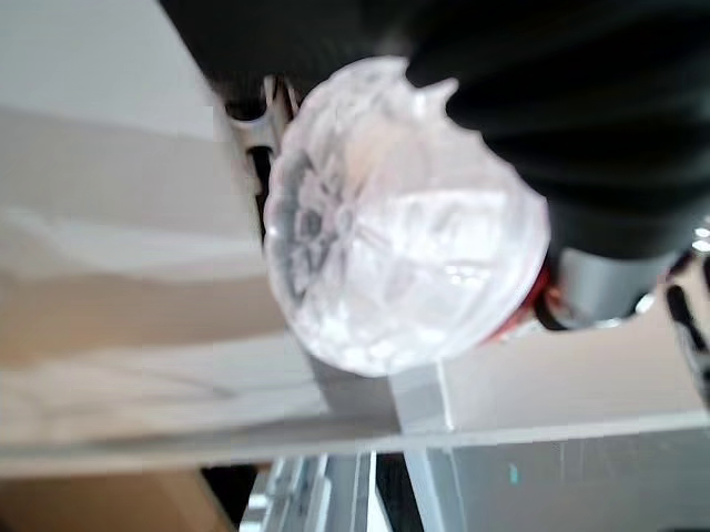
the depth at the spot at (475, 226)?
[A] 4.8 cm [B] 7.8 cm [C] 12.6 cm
B
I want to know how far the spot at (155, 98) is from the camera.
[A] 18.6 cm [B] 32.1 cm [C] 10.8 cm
A
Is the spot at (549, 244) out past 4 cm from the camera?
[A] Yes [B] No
A
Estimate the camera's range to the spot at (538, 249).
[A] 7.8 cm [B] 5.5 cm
A
